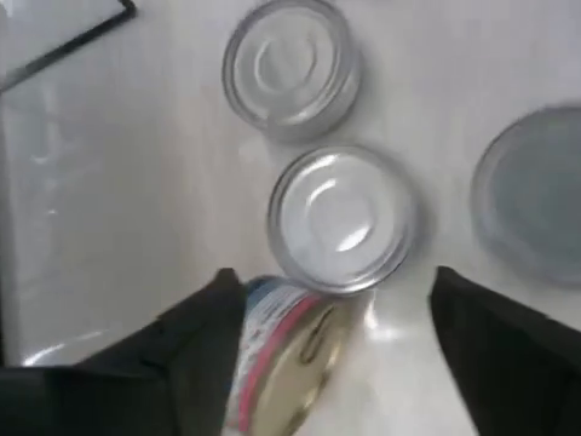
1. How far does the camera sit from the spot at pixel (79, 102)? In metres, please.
Somewhere near 0.346 metres.
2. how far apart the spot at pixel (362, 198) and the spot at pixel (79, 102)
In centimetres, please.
27.8 centimetres
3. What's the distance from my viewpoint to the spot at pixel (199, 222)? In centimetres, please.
It's roughly 28.4 centimetres from the lens.
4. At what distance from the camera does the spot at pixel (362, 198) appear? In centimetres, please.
It's 20.7 centimetres away.
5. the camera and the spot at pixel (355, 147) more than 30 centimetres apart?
no
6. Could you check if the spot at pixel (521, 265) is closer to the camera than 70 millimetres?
no
